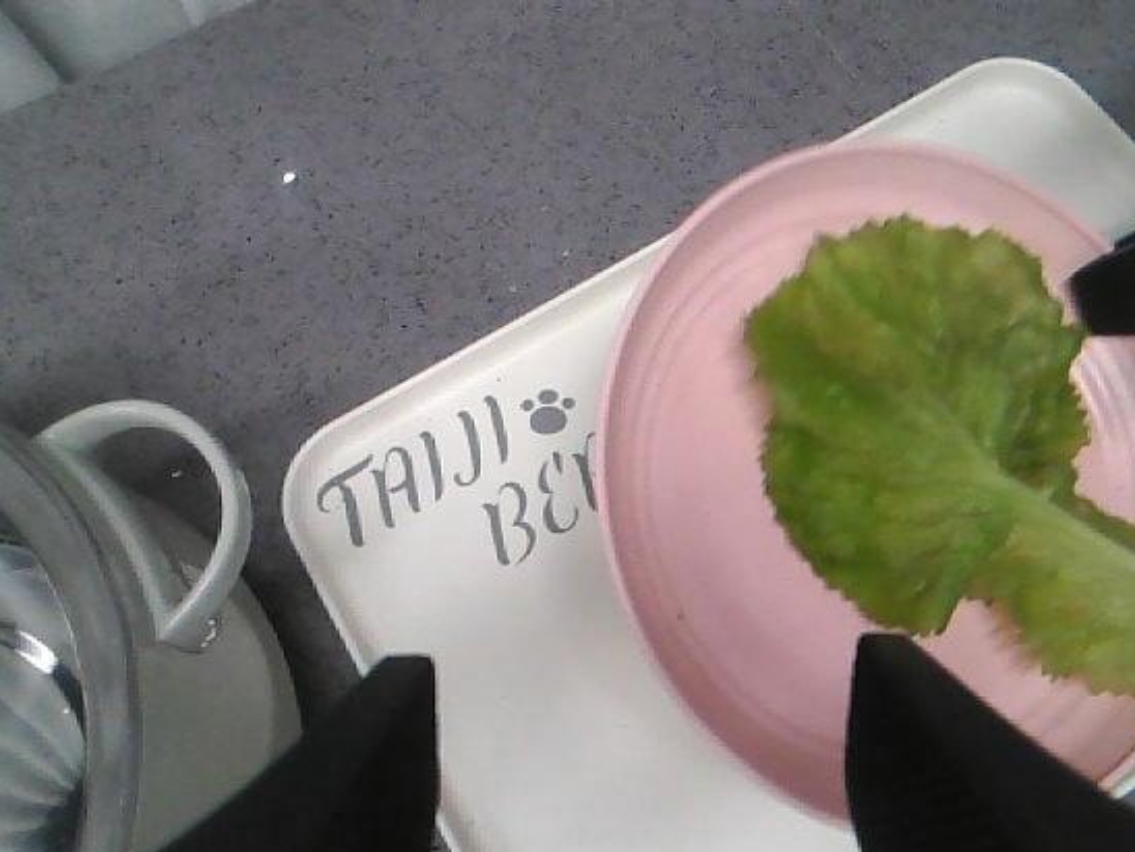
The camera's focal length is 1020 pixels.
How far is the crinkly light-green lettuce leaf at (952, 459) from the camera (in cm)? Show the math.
Real size ≈ 14.9 cm
Endpoints: (815, 245), (1100, 690)
Size in pixels = sqrt((1100 - 815)^2 + (690 - 245)^2) = 528 px
Depth = focal length * real size / size in pixels = 1020 * 14.9 / 528 = 28.8 cm
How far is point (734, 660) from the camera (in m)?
0.294
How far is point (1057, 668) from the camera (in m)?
0.288
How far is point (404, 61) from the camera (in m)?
0.483
